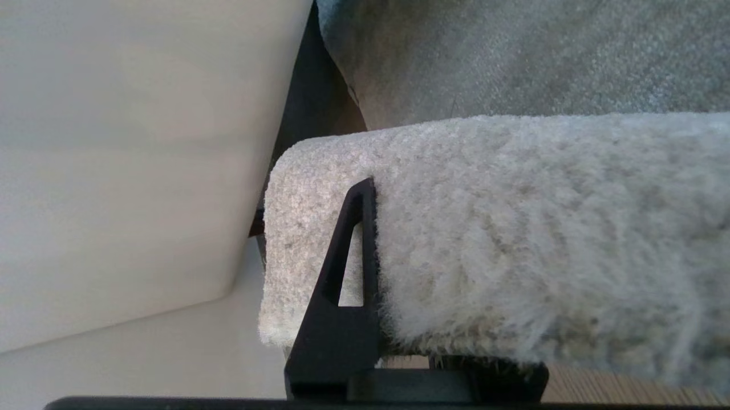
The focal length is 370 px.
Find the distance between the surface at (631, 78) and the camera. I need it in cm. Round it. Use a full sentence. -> In this image, the depth of the surface at (631, 78) is roughly 18cm.
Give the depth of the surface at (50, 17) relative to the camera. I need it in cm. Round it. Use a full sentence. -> Judging by eye, the surface at (50, 17) is 16cm from the camera.
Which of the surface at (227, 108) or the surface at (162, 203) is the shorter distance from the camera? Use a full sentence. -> For the surface at (227, 108) versus the surface at (162, 203), closer to the camera is the surface at (227, 108).
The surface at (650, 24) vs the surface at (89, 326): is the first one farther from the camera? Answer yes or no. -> No.
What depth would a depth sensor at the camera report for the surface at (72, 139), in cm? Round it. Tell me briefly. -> Measured from the camera, the surface at (72, 139) is 22cm away.
